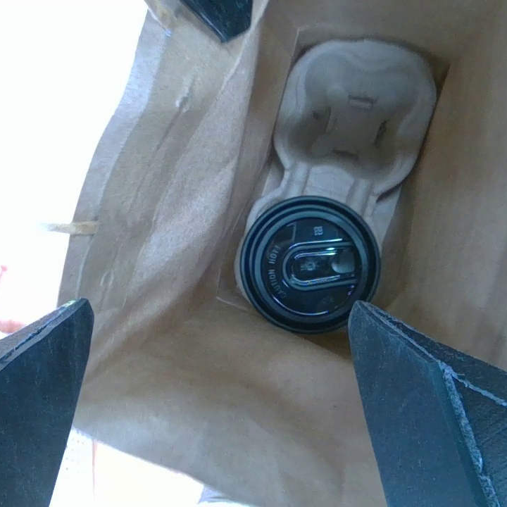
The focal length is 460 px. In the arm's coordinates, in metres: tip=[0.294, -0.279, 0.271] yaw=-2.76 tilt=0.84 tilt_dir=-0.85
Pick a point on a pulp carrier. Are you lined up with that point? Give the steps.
Pulp carrier: at (358, 100)
Where the gripper would land if lowered straight down: (308, 266)
Error right in the image ≈ 0.025 m
Error up in the image ≈ 0.114 m
Image right, in the arm's axes = (cos(yaw), sin(yaw)) = (cos(-2.76), sin(-2.76)) = (-0.928, -0.372)
Image up, in the arm's axes = (-sin(yaw), cos(yaw)) = (0.372, -0.928)
Move = error right × image right + error up × image up = 0.025 × (-0.928, -0.372) + 0.114 × (0.372, -0.928) = (0.019, -0.115) m
Goal = tip + move = (0.294, -0.279) + (0.019, -0.115) = (0.313, -0.394) m
Length of the move = √(0.019² + (-0.115)²) = 0.117 m
Lined up (within 0.02 m)? 0.117 ≥ 0.02, so no
